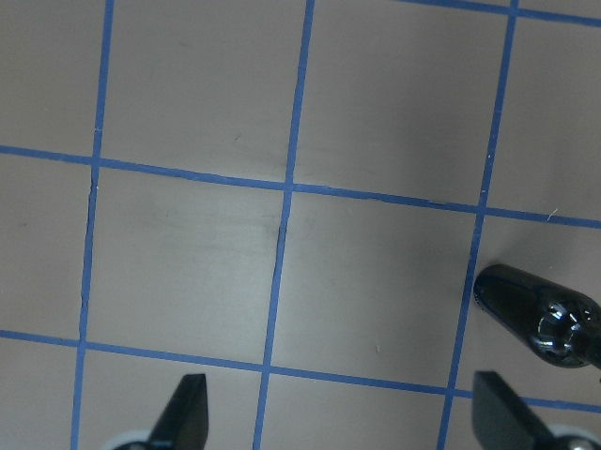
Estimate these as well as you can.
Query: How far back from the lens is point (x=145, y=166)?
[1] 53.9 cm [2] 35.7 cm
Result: [1]
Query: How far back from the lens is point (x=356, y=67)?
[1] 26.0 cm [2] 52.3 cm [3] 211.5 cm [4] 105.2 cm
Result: [2]
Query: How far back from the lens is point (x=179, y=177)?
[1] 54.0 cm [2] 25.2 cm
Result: [1]
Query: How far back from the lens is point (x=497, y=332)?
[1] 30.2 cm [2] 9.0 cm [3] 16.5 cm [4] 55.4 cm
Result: [4]
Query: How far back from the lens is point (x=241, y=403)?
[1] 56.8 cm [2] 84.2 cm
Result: [1]
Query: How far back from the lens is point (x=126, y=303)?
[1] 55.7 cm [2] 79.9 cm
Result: [1]
